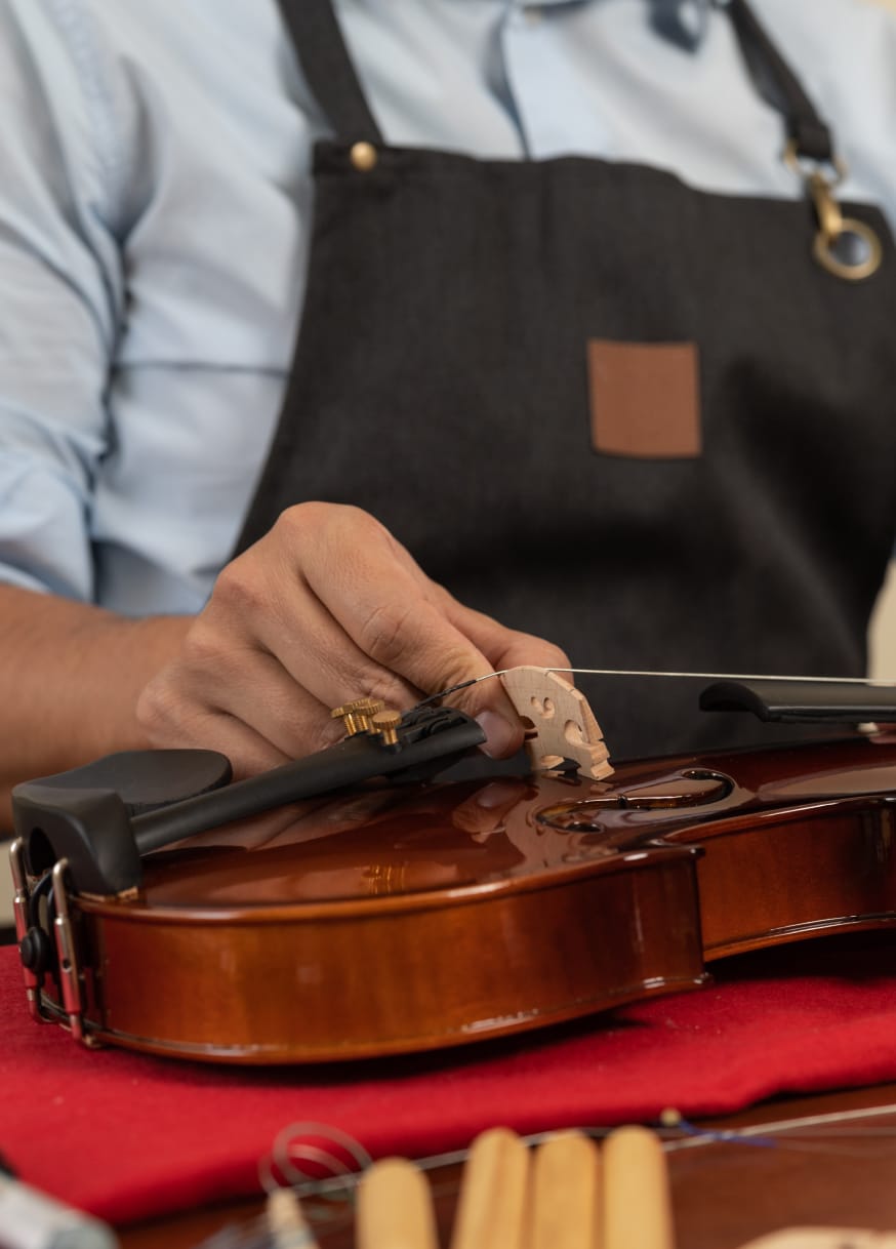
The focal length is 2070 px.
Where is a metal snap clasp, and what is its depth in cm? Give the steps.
Pixel: (833, 228)
Edge pixels: (791, 140), (862, 279)
Apparent span = √((862 − 791)² + (279 − 140)²) = 156 px
Real span ≈ 5.4 cm
Distance = focal length × real span ÷ apparent span = 2070 × 5.4 ÷ 156 = 71.7 cm
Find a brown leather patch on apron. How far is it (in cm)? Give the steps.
Pixel: (644, 399)
Edge pixels: (604, 338), (681, 457)
Apparent span = √((681 − 604)² + (457 − 338)²) = 142 px
Real span ≈ 4.6 cm
Distance = focal length × real span ÷ apparent span = 2070 × 4.6 ÷ 142 = 67.1 cm
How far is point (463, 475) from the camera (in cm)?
64.4
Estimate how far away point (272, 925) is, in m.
0.407
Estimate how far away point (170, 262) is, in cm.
65.1
